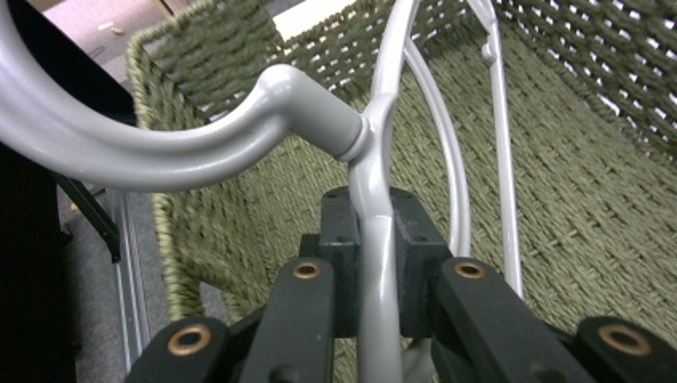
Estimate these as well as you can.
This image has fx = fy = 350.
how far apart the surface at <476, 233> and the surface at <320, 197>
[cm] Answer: Around 10.8 centimeters, point to point.
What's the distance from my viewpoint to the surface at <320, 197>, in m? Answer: It's about 0.251 meters away.
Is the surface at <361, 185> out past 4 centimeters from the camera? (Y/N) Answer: Y.
